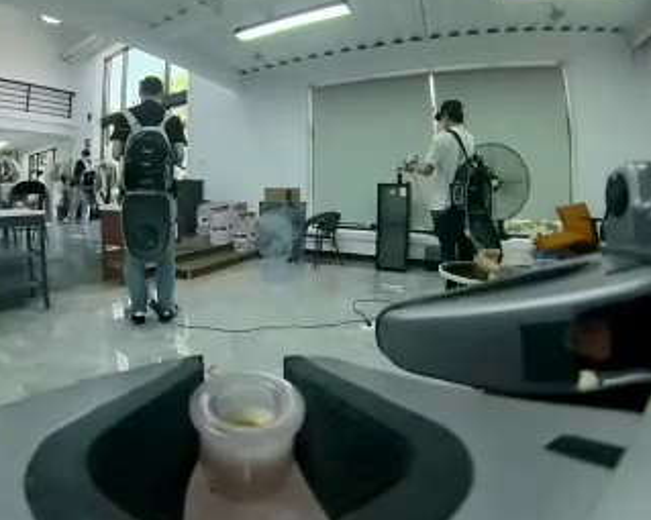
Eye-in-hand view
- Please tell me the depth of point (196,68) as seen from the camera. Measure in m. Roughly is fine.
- 3.5 meters
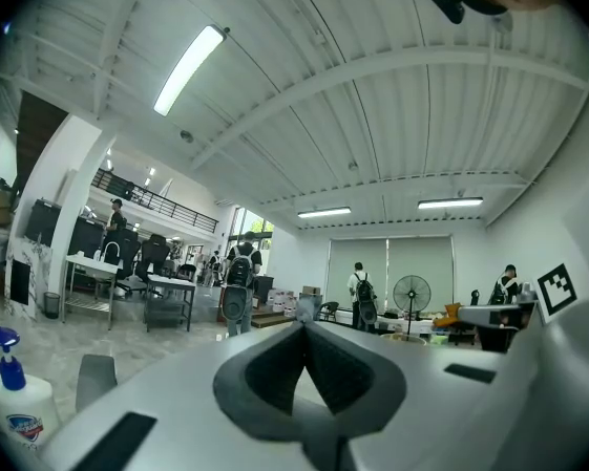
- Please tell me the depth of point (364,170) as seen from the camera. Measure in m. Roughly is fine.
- 2.4 meters
